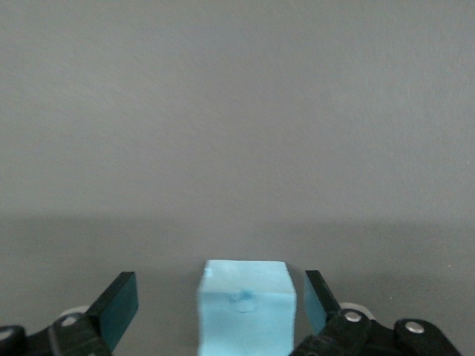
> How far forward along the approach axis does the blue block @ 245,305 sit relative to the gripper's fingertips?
roughly 0.8 inches
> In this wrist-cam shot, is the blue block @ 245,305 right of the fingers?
yes
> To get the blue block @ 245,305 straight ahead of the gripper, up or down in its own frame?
down
